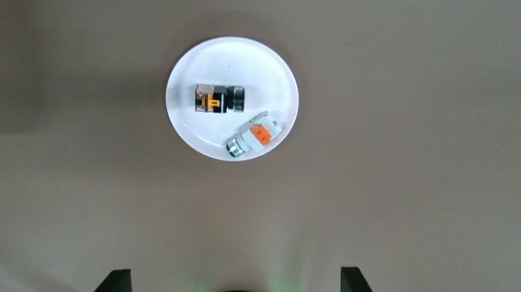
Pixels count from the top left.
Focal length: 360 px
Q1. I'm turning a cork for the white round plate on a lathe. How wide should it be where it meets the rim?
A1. Approximately 16.7cm.

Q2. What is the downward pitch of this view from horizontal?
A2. Approximately 61 deg.

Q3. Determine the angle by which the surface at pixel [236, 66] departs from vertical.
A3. Approximately 87 deg.

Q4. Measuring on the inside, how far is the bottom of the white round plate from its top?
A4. Approximately 1.3cm.

